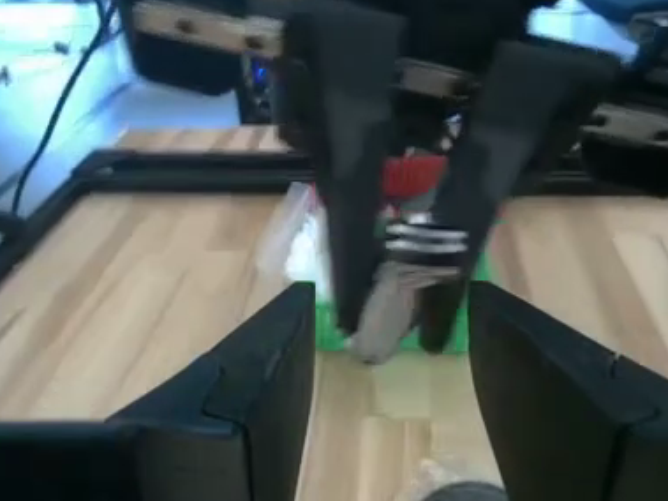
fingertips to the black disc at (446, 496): right 4.7 centimetres, down 21.3 centimetres, forward 15.6 centimetres
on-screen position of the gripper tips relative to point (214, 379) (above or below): above
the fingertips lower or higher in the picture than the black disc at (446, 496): higher
